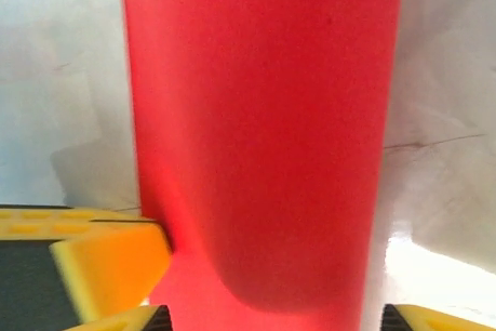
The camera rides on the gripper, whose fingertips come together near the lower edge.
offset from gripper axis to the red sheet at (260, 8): 0.4 cm to the left; 6.2 cm up.
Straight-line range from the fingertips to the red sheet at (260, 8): 7.0 cm.
